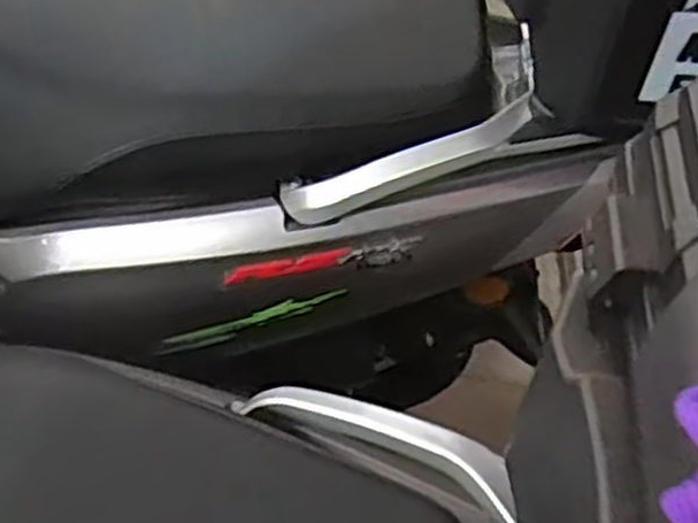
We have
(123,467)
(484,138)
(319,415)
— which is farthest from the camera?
(484,138)

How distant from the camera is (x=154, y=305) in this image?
0.967 meters

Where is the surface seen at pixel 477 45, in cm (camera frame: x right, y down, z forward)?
(12.6, -21.4, 87.3)

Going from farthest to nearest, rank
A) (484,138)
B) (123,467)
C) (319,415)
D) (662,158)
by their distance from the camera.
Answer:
(484,138), (319,415), (123,467), (662,158)

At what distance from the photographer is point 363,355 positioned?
1.138 m

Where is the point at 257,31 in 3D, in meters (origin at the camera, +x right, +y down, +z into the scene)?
(-0.090, -0.227, 0.851)

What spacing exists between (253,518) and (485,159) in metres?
0.418

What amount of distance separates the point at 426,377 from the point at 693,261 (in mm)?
894

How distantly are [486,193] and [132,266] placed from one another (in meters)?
0.371

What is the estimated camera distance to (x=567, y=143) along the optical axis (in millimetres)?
809

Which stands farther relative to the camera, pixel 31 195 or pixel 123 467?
pixel 31 195

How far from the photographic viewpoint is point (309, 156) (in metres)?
0.837

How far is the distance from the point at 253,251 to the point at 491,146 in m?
0.250

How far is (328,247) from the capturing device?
0.889 metres

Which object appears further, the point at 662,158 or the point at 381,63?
the point at 381,63

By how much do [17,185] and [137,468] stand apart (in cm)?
43.4

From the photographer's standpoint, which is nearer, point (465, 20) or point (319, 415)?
point (319, 415)

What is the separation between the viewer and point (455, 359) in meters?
1.203

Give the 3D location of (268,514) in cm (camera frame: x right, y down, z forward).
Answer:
(-5.1, 15.7, 56.7)

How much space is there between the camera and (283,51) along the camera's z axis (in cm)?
84.7

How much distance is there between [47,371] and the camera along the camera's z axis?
591 millimetres

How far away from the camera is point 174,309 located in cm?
96.5

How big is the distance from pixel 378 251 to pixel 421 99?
15.7 cm
